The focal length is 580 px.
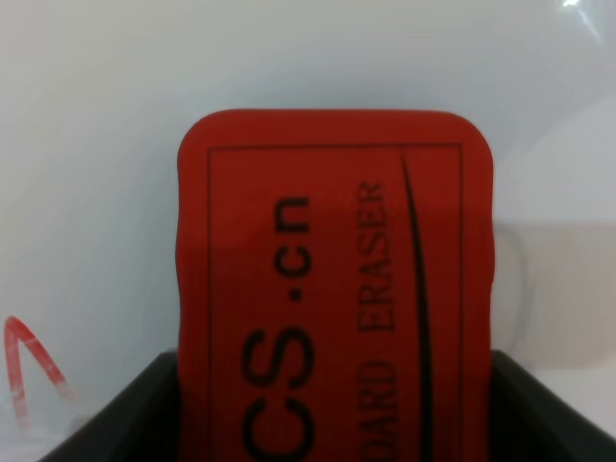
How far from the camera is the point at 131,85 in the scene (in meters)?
0.116

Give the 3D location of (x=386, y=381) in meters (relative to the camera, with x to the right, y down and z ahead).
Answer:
(0.012, 0.024, 0.090)

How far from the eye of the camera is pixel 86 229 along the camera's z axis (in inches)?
4.68

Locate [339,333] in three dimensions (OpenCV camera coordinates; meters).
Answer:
(0.005, 0.016, 0.090)

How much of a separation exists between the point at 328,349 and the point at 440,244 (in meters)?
0.023

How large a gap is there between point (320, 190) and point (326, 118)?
0.036 feet

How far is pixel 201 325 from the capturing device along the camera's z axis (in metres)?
0.089

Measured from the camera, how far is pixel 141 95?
0.383 feet

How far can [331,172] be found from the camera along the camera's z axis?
0.088 metres

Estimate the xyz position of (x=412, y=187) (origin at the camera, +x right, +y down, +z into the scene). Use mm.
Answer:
(16, -6, 89)

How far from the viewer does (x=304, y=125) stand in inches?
3.50

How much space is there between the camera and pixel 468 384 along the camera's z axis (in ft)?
0.300

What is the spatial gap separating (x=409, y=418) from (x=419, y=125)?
45 mm

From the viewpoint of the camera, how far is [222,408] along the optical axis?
0.090 metres

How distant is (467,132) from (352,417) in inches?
1.85

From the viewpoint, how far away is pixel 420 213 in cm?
8.9
